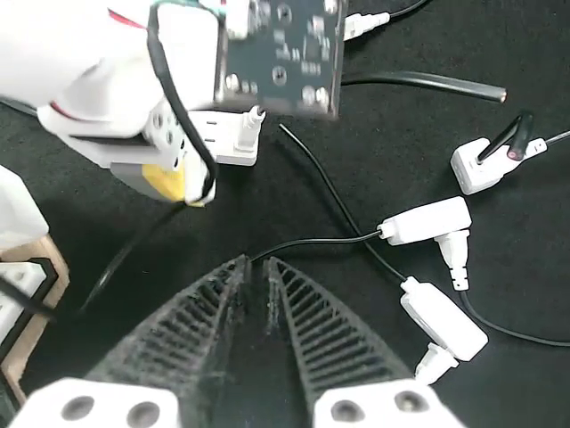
**Length of the straight line joining the outlet board at pixel x=280, y=53 and point x=192, y=301?
(a) 322 mm
(b) 130 mm
(c) 205 mm
(d) 83 mm**
d

**Which one's nearer, the outlet board at pixel x=280, y=53 or point x=192, y=249?
(a) point x=192, y=249
(b) the outlet board at pixel x=280, y=53**
b

**Which one's further back, point x=192, y=301 or point x=435, y=373?
(a) point x=192, y=301
(b) point x=435, y=373**
b

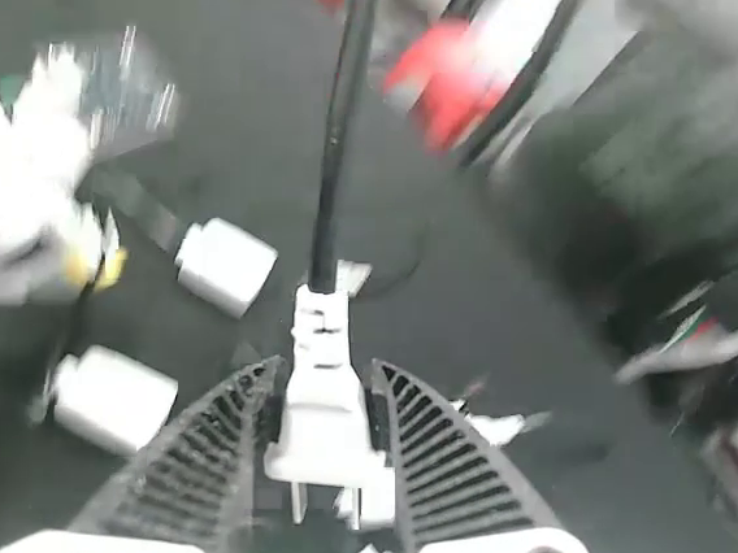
**Length of the straight line joining point x=573, y=447 and the plug at pixel x=324, y=417?
(a) 233 mm
(b) 844 mm
(c) 357 mm
(d) 549 mm**
c

**Which one's nearer, point x=456, y=326 or the plug at pixel x=324, y=417?
(a) the plug at pixel x=324, y=417
(b) point x=456, y=326**
a

**Which one's further back, point x=217, y=540 or point x=29, y=397?
(a) point x=29, y=397
(b) point x=217, y=540**
a

